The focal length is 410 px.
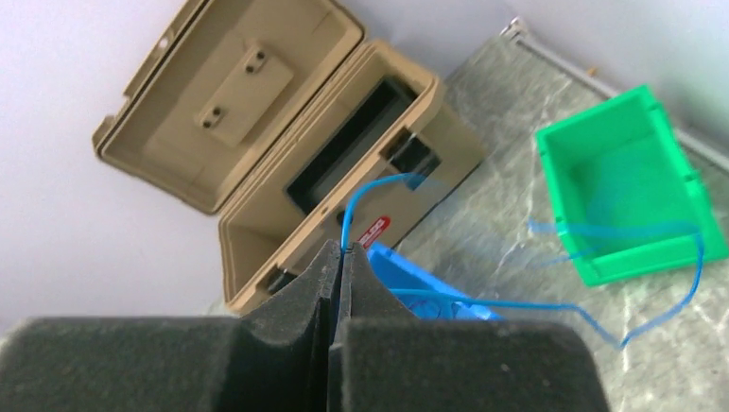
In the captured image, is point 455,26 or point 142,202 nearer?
point 455,26

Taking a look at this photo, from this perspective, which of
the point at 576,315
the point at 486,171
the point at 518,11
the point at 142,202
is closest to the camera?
the point at 576,315

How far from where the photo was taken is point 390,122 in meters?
0.716

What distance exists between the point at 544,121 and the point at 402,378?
62.7cm

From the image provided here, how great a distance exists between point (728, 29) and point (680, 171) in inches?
4.58

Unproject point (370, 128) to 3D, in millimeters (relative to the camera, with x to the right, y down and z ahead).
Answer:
(10, -140, 733)

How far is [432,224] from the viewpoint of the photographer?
0.644m

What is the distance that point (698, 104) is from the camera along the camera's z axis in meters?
0.433

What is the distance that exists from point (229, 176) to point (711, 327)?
0.719 metres

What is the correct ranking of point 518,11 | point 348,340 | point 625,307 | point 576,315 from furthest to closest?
point 518,11 → point 576,315 → point 625,307 → point 348,340

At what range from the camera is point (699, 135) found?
0.467 m

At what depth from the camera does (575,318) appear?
444 mm

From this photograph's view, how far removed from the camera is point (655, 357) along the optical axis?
38.3 cm

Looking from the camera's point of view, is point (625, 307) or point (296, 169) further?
point (296, 169)

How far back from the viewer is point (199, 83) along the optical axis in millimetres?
668

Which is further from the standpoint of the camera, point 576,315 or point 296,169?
point 296,169

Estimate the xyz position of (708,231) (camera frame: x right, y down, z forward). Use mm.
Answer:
(298, 22, 355)

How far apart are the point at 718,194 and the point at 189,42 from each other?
0.699 metres

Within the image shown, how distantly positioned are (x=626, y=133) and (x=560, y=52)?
0.889ft

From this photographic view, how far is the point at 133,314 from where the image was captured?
3.233 ft

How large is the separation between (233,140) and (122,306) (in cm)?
54.4

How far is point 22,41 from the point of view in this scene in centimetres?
58.4

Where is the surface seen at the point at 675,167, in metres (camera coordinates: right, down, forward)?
(0.280, -0.035, 0.369)
